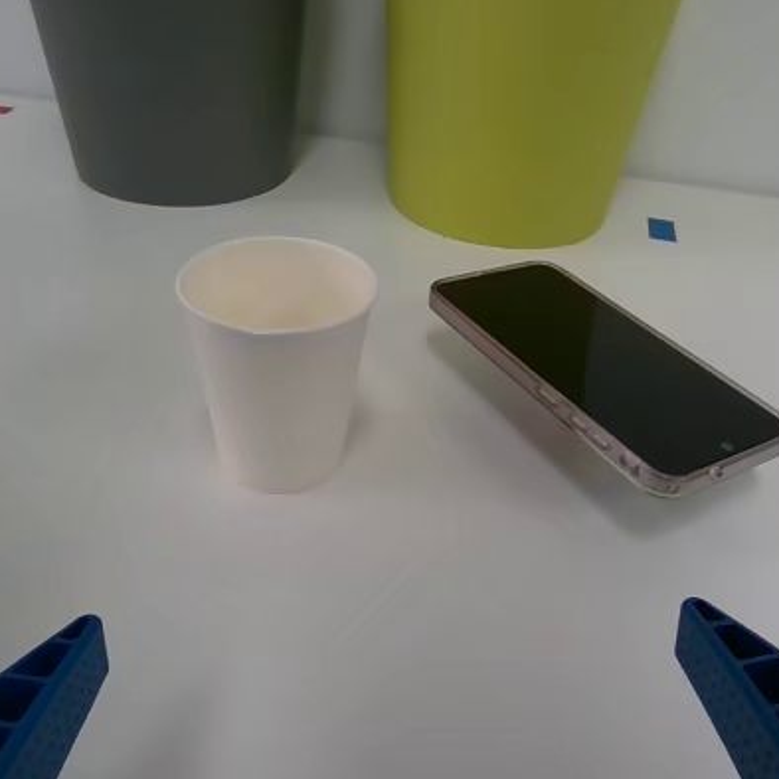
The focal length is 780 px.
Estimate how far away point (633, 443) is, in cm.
29.3
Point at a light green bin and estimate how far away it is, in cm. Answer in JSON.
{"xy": [528, 0], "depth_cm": 41.5}
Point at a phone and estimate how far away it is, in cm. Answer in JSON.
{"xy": [657, 414], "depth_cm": 31.0}
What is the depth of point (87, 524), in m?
0.29
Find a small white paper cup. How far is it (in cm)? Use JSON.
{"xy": [277, 348], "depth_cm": 25.7}
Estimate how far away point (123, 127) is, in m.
0.49
